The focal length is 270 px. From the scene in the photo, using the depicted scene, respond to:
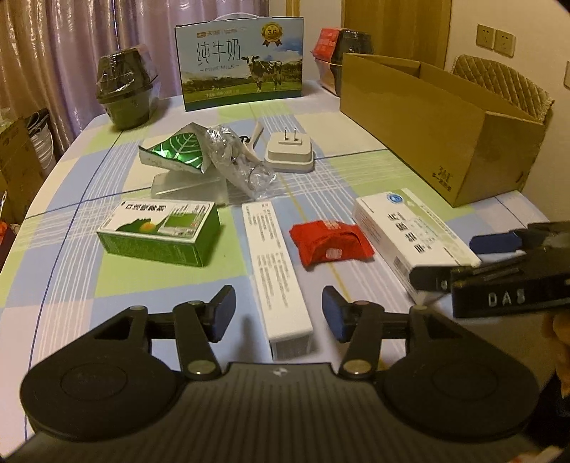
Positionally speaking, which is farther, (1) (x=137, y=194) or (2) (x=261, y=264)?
(1) (x=137, y=194)

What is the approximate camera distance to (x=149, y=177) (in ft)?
1.091

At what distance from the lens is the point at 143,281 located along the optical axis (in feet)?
0.690

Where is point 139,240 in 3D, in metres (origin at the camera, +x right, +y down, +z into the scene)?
(-0.124, 0.011, 0.212)

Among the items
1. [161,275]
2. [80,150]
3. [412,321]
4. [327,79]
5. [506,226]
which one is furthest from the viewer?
[327,79]

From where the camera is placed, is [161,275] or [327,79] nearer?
[161,275]

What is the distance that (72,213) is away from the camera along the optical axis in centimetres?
28.0

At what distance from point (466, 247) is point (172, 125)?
0.513m

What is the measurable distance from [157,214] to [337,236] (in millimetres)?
162

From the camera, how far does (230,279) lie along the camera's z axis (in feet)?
0.705

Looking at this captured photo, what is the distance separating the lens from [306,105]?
528 mm

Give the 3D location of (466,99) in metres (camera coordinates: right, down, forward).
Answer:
(0.358, -0.248, 0.378)

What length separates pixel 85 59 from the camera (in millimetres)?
894

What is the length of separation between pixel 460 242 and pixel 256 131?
33.9 cm

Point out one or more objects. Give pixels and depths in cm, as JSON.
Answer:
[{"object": "open cardboard carton", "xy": [438, 135], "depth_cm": 27.3}, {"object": "dark wrapped pot", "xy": [127, 93], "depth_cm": 40.4}, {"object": "green leaf packet", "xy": [175, 153], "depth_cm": 26.6}, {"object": "checked tablecloth", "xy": [71, 285], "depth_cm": 20.0}, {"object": "green tea box", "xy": [160, 232], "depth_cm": 21.3}, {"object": "long white box", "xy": [274, 271], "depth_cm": 17.2}]

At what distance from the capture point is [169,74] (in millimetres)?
1171

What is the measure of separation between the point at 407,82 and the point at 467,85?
212 mm

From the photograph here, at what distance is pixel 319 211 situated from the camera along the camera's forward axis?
27.9 centimetres
